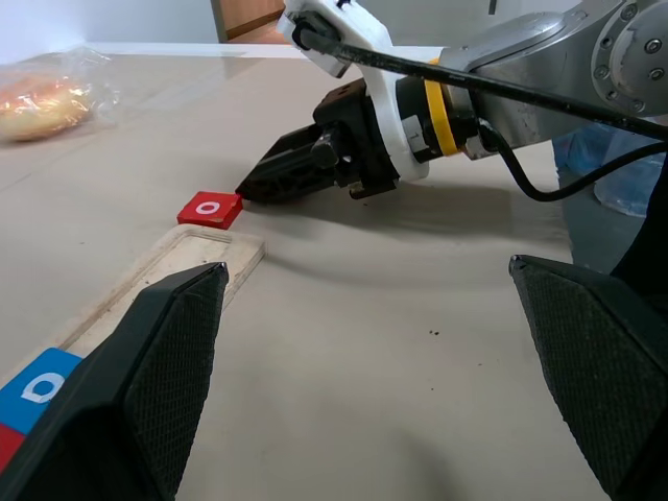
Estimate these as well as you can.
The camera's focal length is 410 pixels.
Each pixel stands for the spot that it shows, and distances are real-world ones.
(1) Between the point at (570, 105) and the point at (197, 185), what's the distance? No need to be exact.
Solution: Around 24cm, point to point.
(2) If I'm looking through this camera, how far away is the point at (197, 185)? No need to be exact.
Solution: Depth: 31cm.
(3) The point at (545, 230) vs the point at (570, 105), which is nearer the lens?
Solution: It looks like the point at (570, 105) is nearer.
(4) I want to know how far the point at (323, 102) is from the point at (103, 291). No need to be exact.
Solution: approx 16cm
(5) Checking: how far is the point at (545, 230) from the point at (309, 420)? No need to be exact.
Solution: Roughly 18cm.
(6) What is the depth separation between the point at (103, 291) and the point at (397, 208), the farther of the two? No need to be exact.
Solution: I'd say 5cm.
